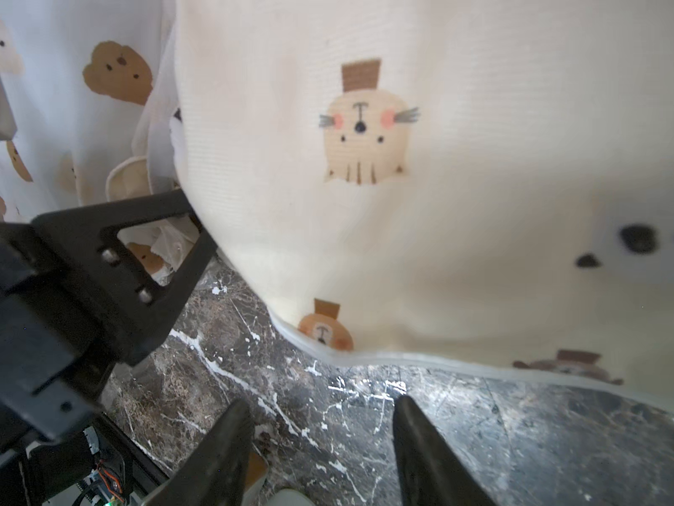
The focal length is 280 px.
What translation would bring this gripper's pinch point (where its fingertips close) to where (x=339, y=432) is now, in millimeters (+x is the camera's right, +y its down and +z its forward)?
(6, 63, 97)

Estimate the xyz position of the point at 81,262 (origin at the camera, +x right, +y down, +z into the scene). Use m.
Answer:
(-0.099, 0.003, 0.104)

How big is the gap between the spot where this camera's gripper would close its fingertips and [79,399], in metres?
0.080

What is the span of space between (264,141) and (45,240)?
0.088m

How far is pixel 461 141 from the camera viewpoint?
80mm

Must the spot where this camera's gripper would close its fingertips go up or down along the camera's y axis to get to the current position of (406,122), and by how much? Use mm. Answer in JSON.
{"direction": "up", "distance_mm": 86}

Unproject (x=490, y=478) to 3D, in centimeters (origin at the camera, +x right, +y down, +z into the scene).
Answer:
(7.8, 10.7, 14.9)

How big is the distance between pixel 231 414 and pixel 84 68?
22.0 cm

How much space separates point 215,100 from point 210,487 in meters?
0.110

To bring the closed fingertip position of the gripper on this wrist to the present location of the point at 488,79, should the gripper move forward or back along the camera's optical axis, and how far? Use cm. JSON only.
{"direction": "back", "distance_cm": 2.1}

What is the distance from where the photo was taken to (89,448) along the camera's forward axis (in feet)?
1.213

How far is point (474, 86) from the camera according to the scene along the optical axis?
76 millimetres

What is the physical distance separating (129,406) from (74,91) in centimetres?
34.5

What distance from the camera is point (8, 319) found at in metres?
0.080

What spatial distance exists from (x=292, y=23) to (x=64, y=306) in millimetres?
120

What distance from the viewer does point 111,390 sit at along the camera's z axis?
14.55 inches

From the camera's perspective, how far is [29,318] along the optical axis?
0.083 metres

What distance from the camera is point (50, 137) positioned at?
0.594 feet

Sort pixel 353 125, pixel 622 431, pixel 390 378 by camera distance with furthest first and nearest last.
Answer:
1. pixel 390 378
2. pixel 622 431
3. pixel 353 125

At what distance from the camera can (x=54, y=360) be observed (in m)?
0.085

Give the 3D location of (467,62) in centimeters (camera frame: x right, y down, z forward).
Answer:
(3.4, -4.6, 7.5)

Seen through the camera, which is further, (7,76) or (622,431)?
(7,76)

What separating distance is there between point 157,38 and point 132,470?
45.3 cm

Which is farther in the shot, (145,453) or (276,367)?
(145,453)

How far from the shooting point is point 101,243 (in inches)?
4.30

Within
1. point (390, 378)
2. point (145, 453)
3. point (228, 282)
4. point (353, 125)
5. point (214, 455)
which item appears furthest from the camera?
point (145, 453)

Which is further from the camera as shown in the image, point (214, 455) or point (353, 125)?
point (353, 125)
